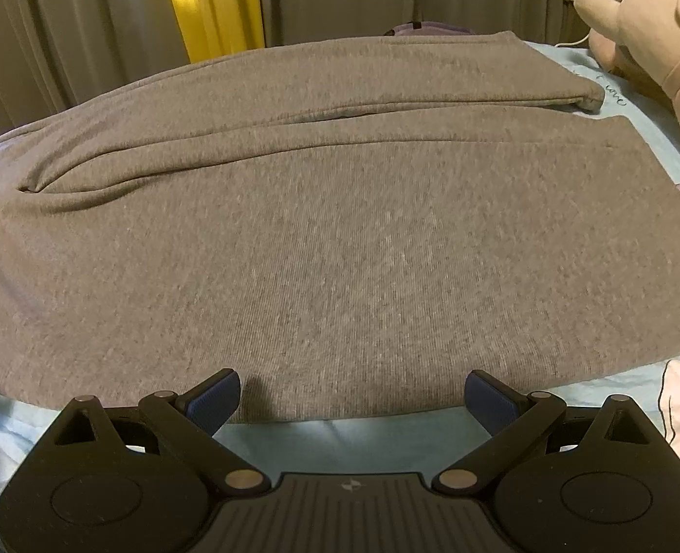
Query: Which is the far one, point (x=120, y=52) or point (x=119, y=263)? Reply in plain English.
Result: That's point (x=120, y=52).
Query: Which is the far one, point (x=404, y=78) or point (x=336, y=260)? Reply in plain English.
Result: That's point (x=404, y=78).
Query: Which is the far one, point (x=453, y=371) or point (x=423, y=94)? Reply in plain English.
Result: That's point (x=423, y=94).
Query: What depth does the camera see point (x=138, y=423) at in centimeters? Reply in plain English.
Result: That's 7.7 cm.
Query: Give me the direct distance from point (x=120, y=52) to point (x=138, y=423). (in centimeters) Reply in plain English.
Result: That's roughly 129.8 cm.
